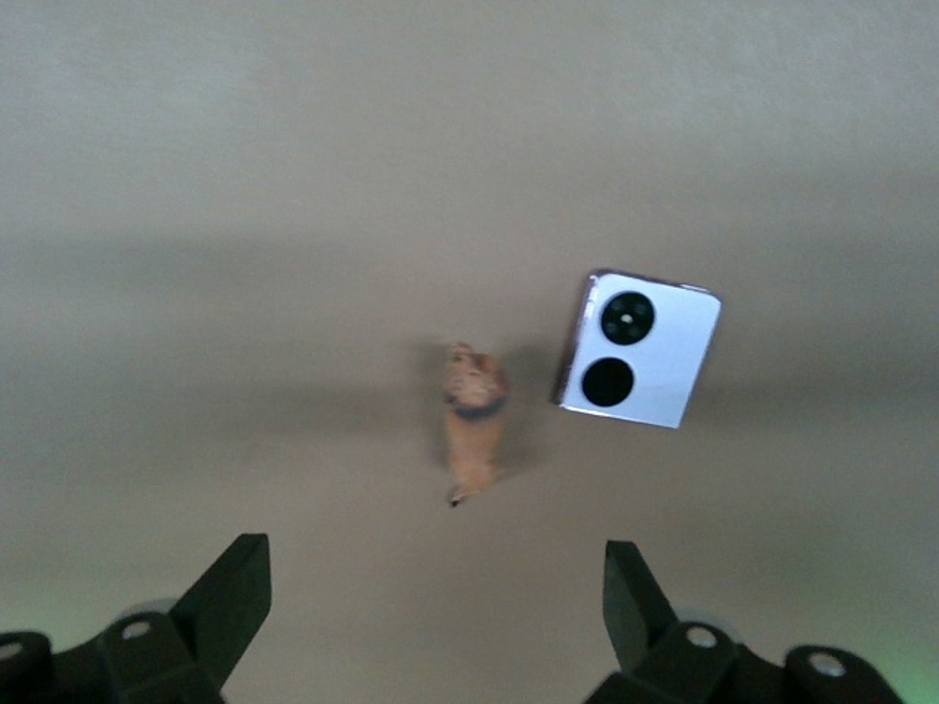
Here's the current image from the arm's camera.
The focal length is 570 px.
If a caption for this image read 'the phone at 641,351 is on the left, the lion statue at 473,420 is on the right', would the caption contain an error?
Options: yes | no
Answer: yes
Is pulling the phone at 641,351 to the left in the photo a way to move it away from the lion statue at 473,420?
Options: no | yes
Answer: no
